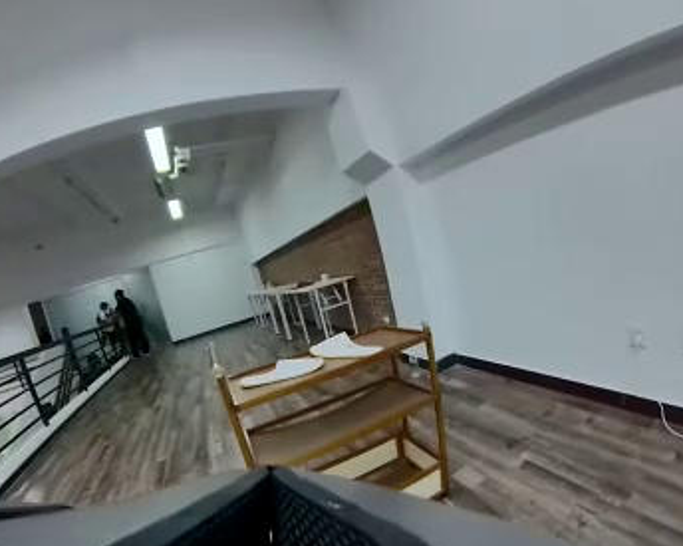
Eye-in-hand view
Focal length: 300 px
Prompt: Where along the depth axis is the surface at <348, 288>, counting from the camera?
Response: 3.51 m

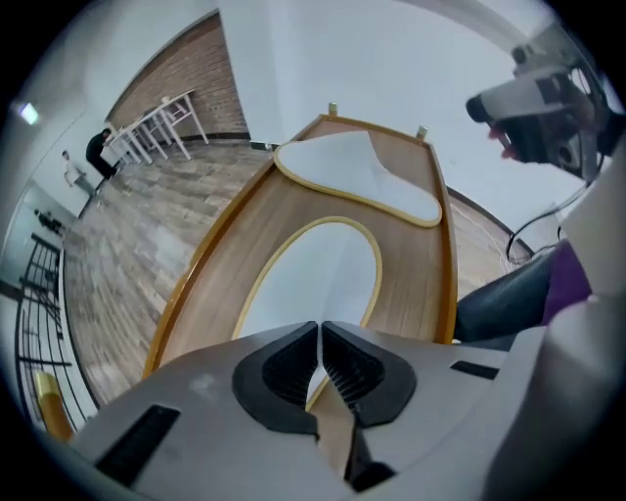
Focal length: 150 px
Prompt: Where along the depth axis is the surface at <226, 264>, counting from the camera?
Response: 0.15 m

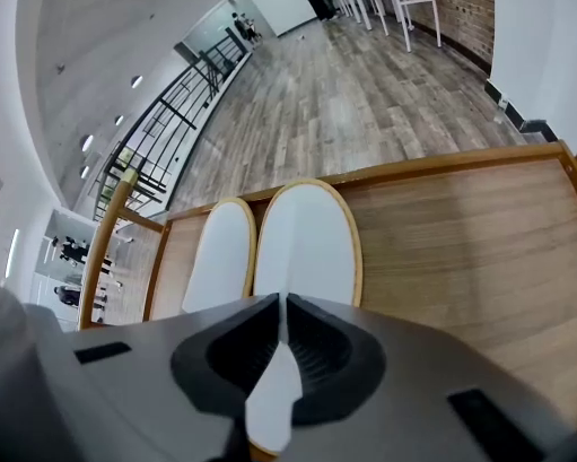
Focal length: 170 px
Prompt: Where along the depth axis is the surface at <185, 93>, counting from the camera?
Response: 2.54 m

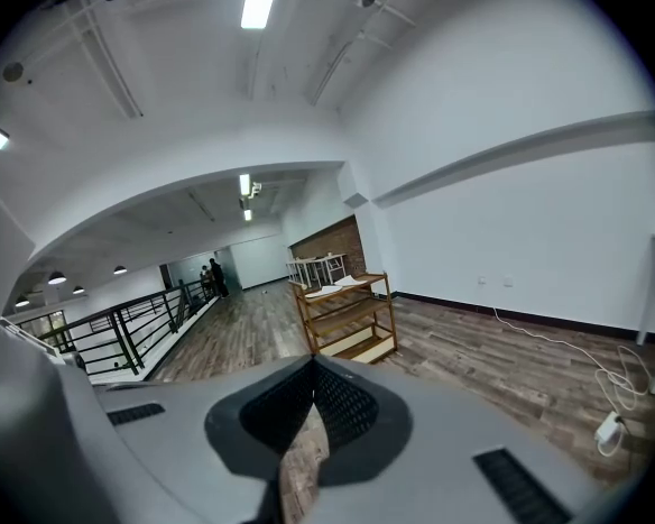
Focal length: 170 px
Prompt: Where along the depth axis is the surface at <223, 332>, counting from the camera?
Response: 2.50 m

